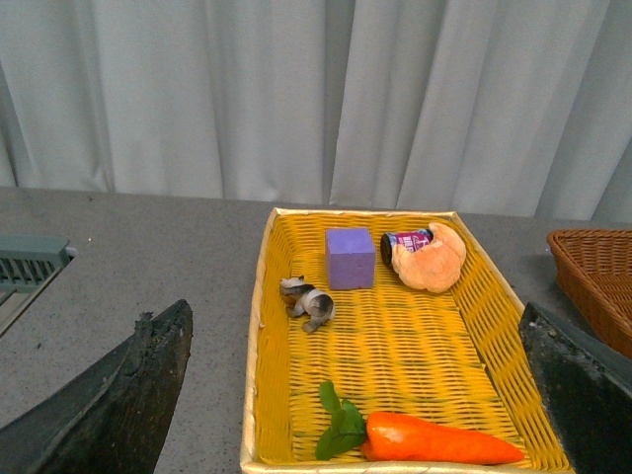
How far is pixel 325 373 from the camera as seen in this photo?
1.344 feet

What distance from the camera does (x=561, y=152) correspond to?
0.697m

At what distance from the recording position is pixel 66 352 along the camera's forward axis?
428 millimetres

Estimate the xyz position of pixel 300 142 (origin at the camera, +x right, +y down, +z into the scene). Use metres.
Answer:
(-0.025, -0.169, 0.664)

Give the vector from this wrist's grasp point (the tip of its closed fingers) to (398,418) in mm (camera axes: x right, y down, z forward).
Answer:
(60, 131, 233)

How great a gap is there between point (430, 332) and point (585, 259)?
0.293 metres

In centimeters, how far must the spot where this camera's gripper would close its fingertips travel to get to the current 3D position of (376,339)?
36.9

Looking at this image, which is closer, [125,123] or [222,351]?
[222,351]

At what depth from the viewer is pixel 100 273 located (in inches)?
21.36

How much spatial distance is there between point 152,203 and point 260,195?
19.4cm

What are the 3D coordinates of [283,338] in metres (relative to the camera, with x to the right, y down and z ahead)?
(-0.035, 0.104, 0.431)

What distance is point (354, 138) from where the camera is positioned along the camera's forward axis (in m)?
0.643

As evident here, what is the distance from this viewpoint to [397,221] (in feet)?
1.949

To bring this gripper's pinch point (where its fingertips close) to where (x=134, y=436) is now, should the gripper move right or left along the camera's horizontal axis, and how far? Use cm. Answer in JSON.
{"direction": "left", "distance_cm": 4.5}

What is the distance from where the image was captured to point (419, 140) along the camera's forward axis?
644 mm

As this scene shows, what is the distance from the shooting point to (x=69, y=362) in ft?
1.363

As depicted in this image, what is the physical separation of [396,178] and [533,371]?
63.8cm

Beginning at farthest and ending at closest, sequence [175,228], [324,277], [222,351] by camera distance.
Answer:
1. [175,228]
2. [324,277]
3. [222,351]

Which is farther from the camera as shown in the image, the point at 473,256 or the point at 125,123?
the point at 125,123

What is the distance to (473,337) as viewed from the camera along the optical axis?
1.502ft

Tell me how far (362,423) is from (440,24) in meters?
0.544

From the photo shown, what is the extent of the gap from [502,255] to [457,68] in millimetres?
295

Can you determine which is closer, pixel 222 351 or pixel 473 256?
pixel 222 351

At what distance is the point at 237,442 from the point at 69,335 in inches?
9.63

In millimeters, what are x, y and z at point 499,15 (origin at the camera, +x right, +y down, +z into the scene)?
(266, -330, 565)

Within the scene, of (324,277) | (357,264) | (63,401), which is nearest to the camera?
(63,401)

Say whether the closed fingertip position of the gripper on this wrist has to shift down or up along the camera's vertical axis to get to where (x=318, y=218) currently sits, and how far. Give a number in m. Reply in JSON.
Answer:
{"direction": "up", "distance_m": 0.055}
